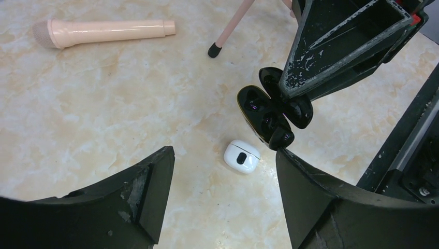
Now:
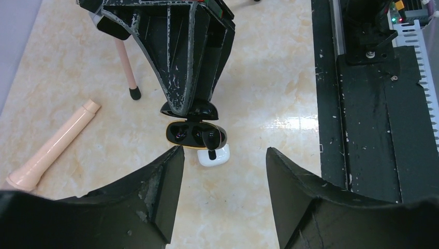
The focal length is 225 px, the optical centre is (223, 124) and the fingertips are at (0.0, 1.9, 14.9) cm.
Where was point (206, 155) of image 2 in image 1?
[235, 155]
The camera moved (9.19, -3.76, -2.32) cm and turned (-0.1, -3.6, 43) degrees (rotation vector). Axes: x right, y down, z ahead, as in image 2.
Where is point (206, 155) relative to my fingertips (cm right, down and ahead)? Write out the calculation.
Same point in image 1: (235, 155)
Lens distortion: small
Without the rotation = (235, 155) rotated by (0.1, 3.6, -43) degrees = (266, 133)
Parallax in x = 266 − 206 = 60 px
Pixels from centre = 266 − 223 = 43 px
Depth = (focal length × move right − pixels from centre × move ahead) / parallax = (225 × 9.19 − 43 × (-2.32)) / 60 = (2067.75 − (-99.76)) / 60 = 2167.51 / 60 = 36.1 cm
Right of the camera = (x − centre x) × depth / focal length = (206 − 223) × 36.1 / 225 = -2.7 cm
Down from the camera = (y − centre y) × depth / focal length = (155 − 124) × 36.1 / 225 = 5.0 cm
From the fingertips = (right, down, depth) − fingertips = (-2.7, 5.0, 36.1) − (0.0, 1.9, 14.9) = (-2.7, 3.1, 21.2) cm
Between the fingers? no
